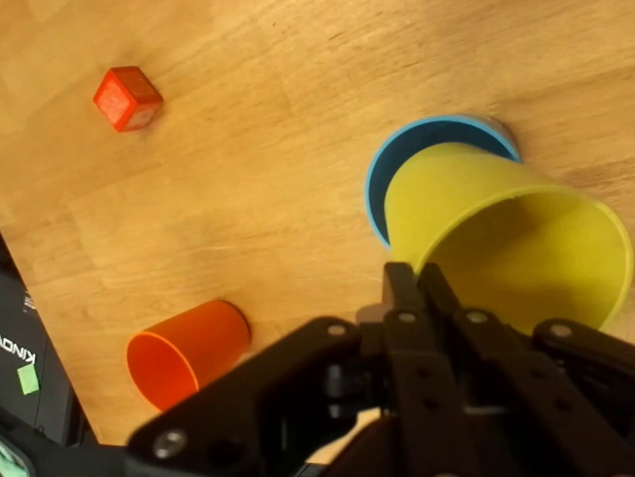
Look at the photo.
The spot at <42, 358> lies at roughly 56.1in from the camera.
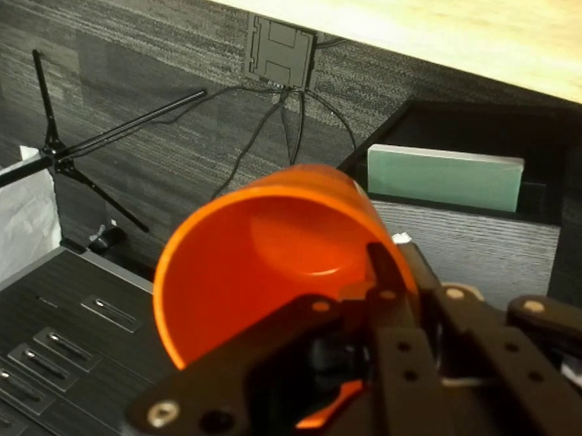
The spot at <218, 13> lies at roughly 45.6in from the camera.
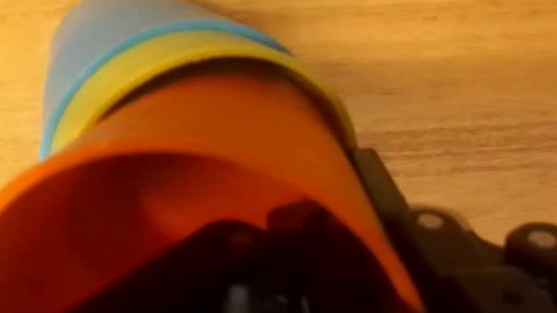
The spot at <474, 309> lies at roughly 3.9in from the camera.
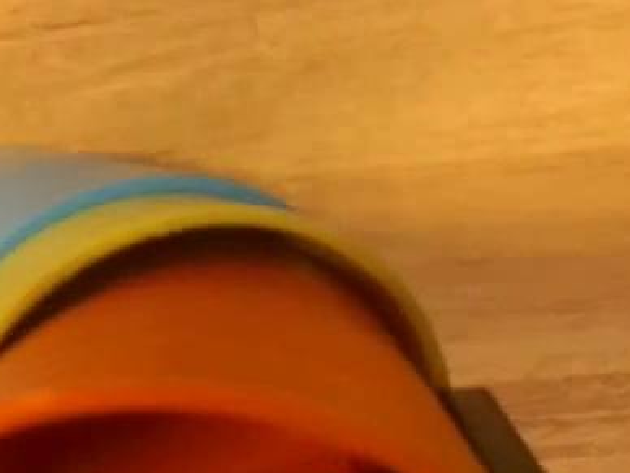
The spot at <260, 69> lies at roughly 9.3in from the camera.
